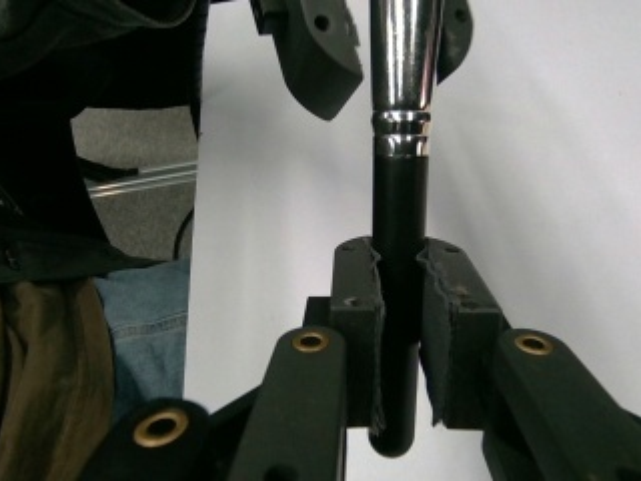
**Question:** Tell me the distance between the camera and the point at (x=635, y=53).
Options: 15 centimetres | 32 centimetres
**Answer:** 32 centimetres

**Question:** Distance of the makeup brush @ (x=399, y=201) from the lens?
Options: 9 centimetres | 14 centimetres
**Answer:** 9 centimetres

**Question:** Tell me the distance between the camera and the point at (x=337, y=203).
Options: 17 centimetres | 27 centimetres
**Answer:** 27 centimetres

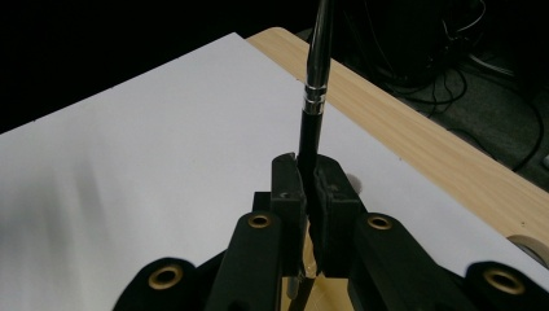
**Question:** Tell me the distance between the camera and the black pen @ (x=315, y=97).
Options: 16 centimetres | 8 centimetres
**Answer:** 8 centimetres

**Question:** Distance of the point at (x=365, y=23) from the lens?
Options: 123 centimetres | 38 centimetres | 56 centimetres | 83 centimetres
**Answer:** 123 centimetres

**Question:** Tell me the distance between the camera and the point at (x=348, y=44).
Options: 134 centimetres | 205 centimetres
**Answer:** 134 centimetres

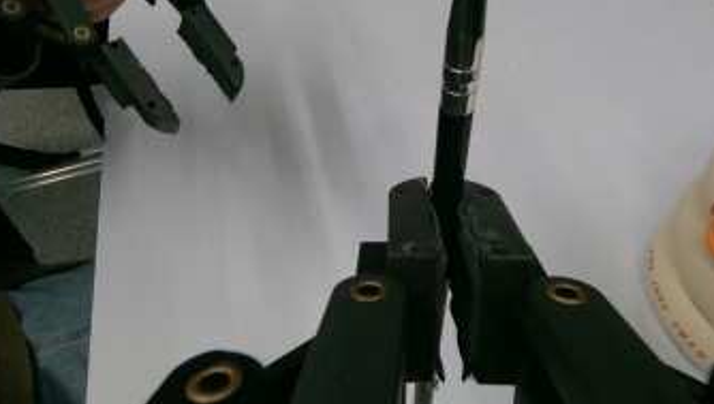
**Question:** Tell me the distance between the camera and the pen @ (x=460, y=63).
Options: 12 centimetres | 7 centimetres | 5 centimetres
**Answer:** 7 centimetres

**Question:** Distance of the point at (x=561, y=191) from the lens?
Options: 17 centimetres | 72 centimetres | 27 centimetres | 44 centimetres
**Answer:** 27 centimetres

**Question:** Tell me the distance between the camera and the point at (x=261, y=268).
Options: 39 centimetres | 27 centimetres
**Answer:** 27 centimetres

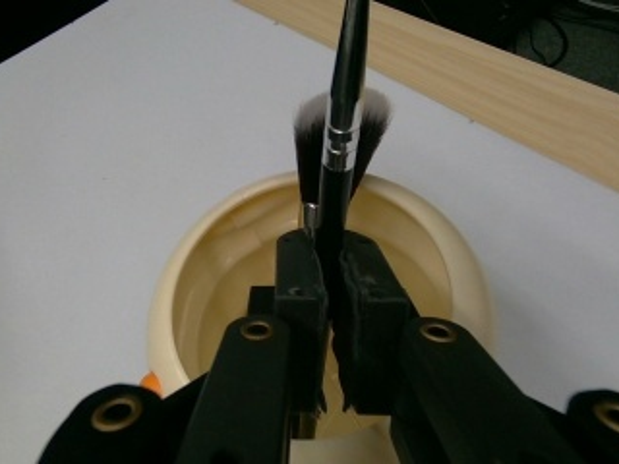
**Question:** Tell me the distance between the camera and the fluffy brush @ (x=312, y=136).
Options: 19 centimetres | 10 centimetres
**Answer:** 10 centimetres

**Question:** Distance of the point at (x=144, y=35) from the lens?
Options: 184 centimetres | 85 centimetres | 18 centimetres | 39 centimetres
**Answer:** 39 centimetres

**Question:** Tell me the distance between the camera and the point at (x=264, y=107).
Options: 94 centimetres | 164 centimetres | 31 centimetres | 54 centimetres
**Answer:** 31 centimetres

